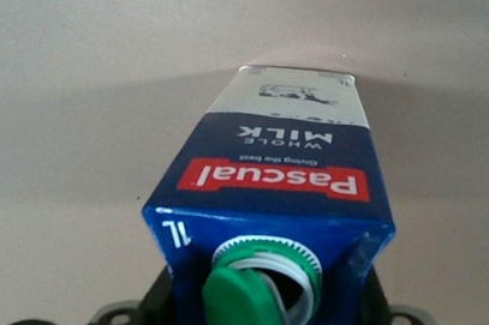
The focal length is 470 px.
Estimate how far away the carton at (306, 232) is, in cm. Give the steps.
Actual size ≈ 6.2 cm
Edge pixels: (154, 235), (393, 231)
Size in pixels = √((393 - 154)² + (235 - 231)²) = 239 px
Distance from the camera = focal length · actual size / size in pixels = 470 · 6.2 / 239 = 12.2 cm
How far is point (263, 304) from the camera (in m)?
0.111
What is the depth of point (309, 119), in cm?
18.9
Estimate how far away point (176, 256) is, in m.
0.123
